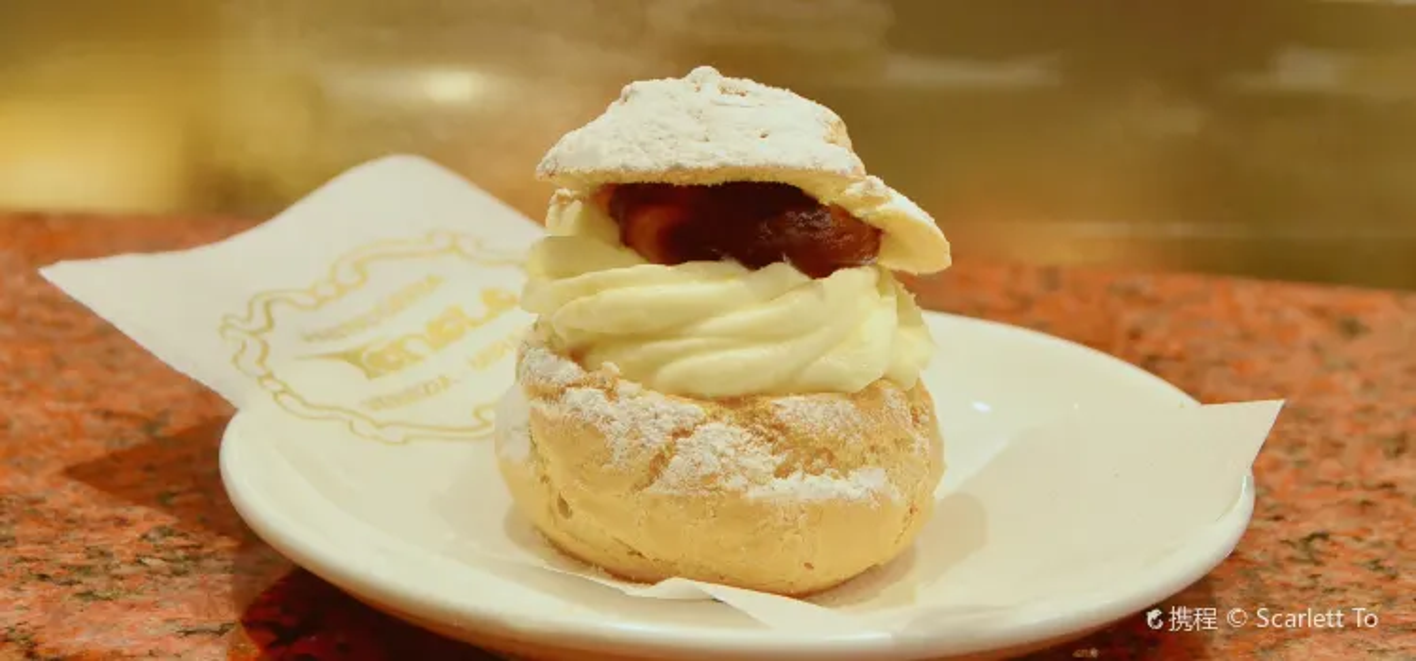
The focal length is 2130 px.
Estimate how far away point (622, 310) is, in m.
0.38
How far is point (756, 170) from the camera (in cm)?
36.9
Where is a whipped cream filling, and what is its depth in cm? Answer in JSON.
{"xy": [720, 316], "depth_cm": 38.0}
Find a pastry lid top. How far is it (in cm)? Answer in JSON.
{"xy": [741, 150], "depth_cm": 36.9}
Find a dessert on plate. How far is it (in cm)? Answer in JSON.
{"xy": [724, 346], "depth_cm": 37.7}
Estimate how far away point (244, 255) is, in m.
0.46
